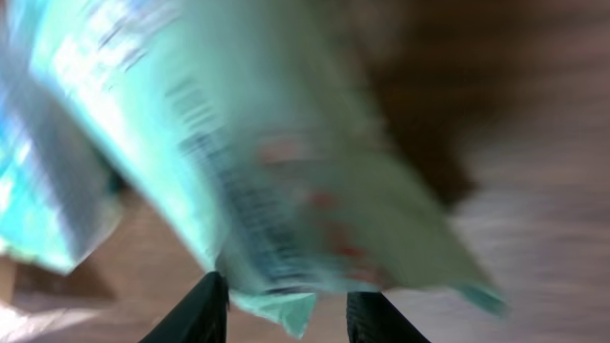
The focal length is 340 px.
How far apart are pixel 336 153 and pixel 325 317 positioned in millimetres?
85

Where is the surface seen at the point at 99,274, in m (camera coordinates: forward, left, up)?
(0.169, 0.105, -0.052)

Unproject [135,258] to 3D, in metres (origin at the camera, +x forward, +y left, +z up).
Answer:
(0.152, 0.078, -0.040)

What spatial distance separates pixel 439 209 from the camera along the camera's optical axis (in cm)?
9.5

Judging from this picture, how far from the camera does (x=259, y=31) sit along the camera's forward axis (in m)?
0.069

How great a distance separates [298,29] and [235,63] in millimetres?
15

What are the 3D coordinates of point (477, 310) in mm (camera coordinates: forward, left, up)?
(111, -56, -45)

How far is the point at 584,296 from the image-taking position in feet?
0.320

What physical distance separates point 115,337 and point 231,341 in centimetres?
9.1

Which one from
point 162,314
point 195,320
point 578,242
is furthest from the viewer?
point 162,314

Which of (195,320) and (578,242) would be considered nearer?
(195,320)

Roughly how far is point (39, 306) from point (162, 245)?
6.7 centimetres

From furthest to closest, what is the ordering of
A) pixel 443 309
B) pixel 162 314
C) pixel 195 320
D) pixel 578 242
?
pixel 162 314 > pixel 443 309 > pixel 578 242 > pixel 195 320

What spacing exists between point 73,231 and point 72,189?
0.52 inches

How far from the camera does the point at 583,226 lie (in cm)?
8.7

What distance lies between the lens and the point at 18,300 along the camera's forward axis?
0.143 m

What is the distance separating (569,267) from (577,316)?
20 millimetres

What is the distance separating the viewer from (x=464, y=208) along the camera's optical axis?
0.093m

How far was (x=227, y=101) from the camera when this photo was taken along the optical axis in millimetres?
72

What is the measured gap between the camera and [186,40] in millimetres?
68

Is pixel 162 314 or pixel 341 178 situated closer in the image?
pixel 341 178

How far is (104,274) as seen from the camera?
0.549 feet

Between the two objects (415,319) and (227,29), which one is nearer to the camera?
(227,29)
